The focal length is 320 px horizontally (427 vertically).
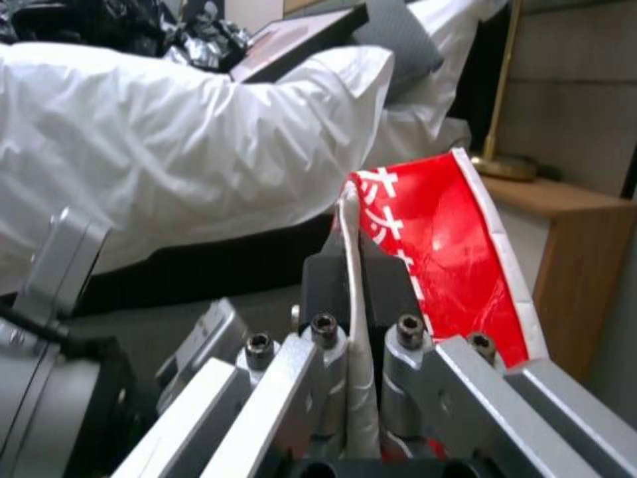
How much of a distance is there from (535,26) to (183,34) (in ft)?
3.644

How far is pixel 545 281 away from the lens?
23.24 inches

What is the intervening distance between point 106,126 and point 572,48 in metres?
1.029

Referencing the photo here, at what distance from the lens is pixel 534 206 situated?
570 mm

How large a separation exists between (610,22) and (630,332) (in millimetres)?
525

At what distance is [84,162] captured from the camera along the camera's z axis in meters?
0.510

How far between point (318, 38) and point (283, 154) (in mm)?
283

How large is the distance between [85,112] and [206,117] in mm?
181

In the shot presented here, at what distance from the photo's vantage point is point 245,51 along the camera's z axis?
1227mm

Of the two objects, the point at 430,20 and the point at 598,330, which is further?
the point at 430,20

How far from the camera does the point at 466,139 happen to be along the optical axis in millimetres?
979

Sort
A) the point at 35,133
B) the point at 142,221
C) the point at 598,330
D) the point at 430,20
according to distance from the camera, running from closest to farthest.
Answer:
the point at 35,133, the point at 142,221, the point at 598,330, the point at 430,20

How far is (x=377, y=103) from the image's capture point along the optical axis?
0.700 m

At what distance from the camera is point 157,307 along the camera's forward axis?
2.302 feet

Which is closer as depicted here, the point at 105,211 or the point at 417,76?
the point at 105,211

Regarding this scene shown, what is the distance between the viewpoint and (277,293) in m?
0.813

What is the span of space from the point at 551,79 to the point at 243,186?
0.821 meters

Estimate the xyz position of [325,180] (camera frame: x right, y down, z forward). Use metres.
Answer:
(0.015, -0.094, 0.688)

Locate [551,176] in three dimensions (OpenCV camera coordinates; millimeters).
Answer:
(618, -125, 844)

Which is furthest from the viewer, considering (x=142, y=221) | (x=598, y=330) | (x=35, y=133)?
(x=598, y=330)

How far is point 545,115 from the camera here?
0.853 m

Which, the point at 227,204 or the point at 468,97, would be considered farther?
the point at 468,97

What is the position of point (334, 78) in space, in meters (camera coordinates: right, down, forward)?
(0.032, -0.235, 0.628)
